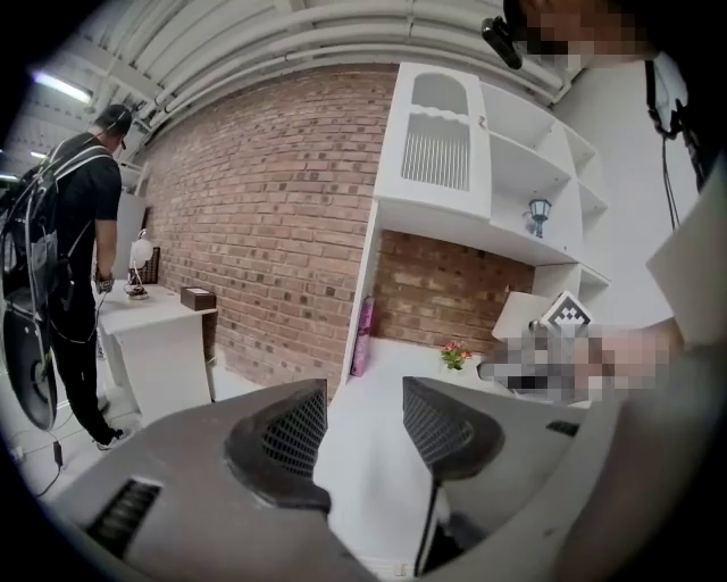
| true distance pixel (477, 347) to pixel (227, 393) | 153.0 cm |
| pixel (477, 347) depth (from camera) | 68.8 cm |
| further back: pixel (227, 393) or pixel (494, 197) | pixel (227, 393) |
